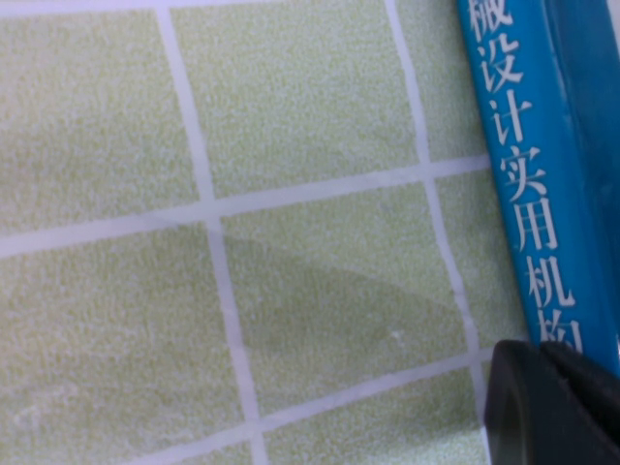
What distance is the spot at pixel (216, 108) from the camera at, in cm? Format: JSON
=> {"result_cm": 10.7}
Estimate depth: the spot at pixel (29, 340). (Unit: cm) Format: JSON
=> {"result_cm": 9.3}
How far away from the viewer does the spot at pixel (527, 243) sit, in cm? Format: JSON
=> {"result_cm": 11.5}
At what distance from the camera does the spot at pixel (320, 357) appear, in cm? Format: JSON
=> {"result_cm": 11.0}
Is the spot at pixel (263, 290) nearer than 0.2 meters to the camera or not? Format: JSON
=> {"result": true}
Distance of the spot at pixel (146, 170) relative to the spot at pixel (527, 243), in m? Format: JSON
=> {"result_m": 0.073}
